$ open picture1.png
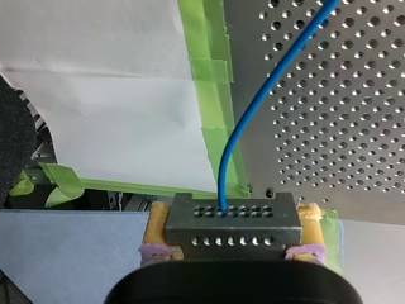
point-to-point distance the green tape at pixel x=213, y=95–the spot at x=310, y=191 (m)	0.180
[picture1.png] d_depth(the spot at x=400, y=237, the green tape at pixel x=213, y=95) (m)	0.081
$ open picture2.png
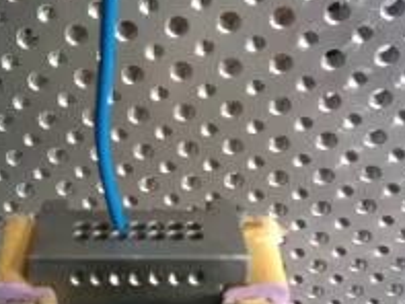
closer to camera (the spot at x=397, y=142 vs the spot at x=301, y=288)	spot at x=397, y=142
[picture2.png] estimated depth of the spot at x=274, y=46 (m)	0.248
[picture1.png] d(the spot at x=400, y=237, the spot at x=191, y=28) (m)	0.379
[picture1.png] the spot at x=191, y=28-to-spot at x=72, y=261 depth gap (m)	0.344
